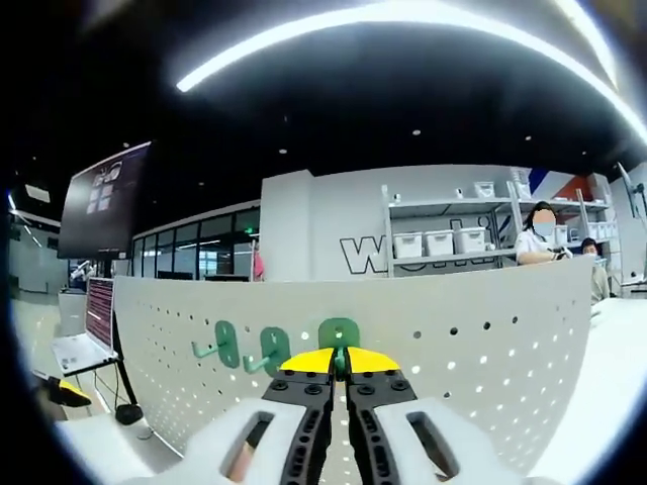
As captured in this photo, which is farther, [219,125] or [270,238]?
[270,238]

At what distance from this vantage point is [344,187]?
283.1cm

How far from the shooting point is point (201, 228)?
12.393 ft

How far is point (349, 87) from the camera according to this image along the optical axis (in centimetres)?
154.0

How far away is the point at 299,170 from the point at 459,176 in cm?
222.5

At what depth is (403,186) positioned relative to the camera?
103.45 inches

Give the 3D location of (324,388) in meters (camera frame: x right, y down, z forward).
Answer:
(-0.004, 0.052, 0.068)

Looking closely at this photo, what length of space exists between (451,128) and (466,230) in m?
1.23

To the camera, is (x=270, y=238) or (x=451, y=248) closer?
(x=451, y=248)

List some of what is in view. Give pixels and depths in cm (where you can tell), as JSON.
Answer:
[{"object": "white wall", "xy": [325, 227], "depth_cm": 278.7}, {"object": "dark screen", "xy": [101, 197]}, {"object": "dark ceiling", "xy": [334, 101], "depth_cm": 172.1}, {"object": "pegboard", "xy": [486, 344], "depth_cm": 11.0}, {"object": "green hook", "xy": [340, 333], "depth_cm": 11.9}]

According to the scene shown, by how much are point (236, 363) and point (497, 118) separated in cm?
293.1

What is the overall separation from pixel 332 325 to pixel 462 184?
3010 mm

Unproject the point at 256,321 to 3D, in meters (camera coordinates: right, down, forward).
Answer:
(-0.062, 0.057, 0.152)

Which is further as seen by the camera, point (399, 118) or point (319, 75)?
point (399, 118)

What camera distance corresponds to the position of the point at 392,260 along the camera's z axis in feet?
6.45

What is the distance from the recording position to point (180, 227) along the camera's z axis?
13.060 ft

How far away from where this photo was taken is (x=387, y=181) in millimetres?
2693

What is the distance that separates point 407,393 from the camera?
0.06 m
